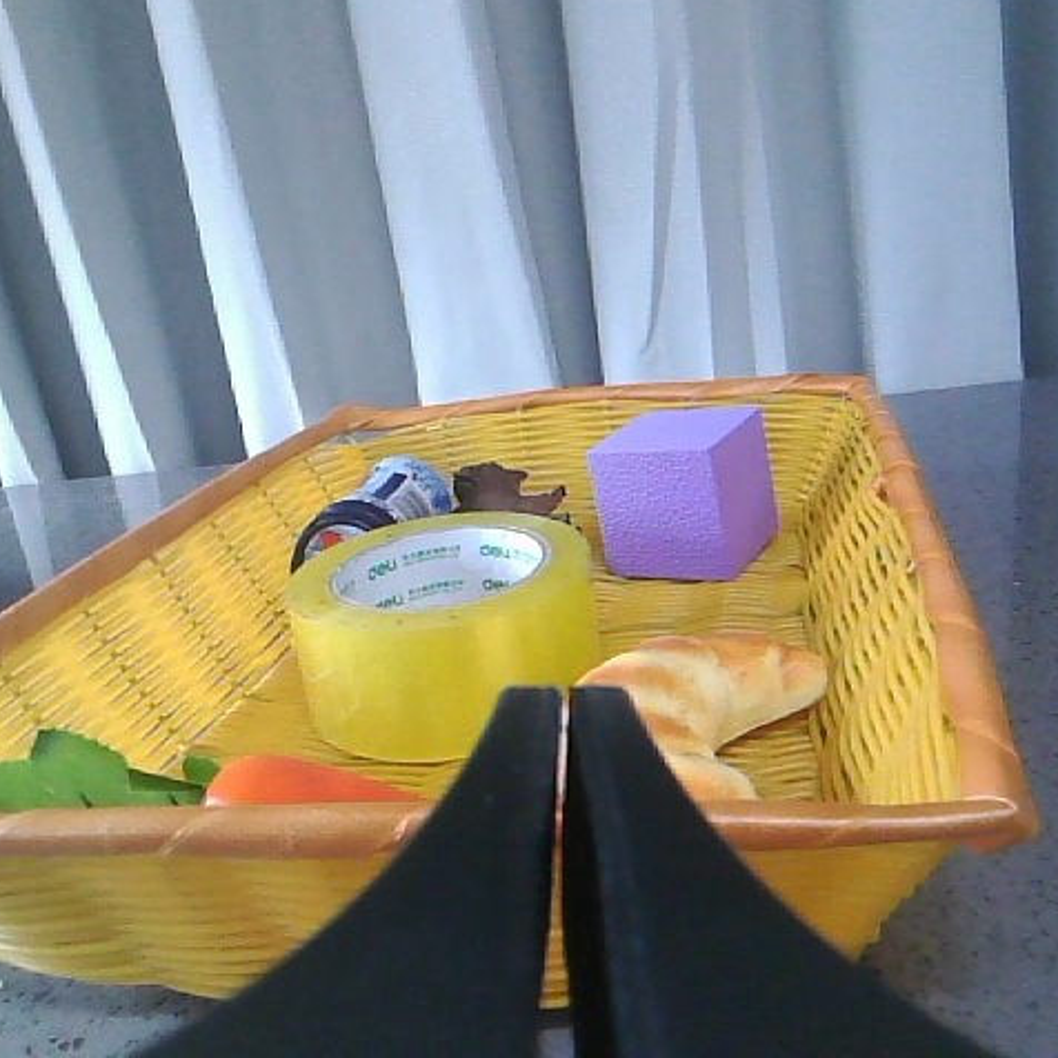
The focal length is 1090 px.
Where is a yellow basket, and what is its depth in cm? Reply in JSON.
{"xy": [152, 647], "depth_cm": 39.4}
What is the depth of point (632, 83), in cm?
69.1
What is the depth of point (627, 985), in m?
0.063
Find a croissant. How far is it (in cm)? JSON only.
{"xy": [699, 690], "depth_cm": 32.0}
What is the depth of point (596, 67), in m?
0.698
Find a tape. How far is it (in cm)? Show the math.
Position in the image: (423, 614)
Edge pixels: (299, 658), (594, 616)
Apparent size = √((594 − 299)² + (658 − 616)²) = 298 px
Physical size ≈ 10.3 cm
Distance = focal length × physical size ÷ apparent size = 1090 × 10.3 ÷ 298 = 37.7 cm
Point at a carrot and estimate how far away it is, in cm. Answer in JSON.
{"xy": [254, 779], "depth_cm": 27.3}
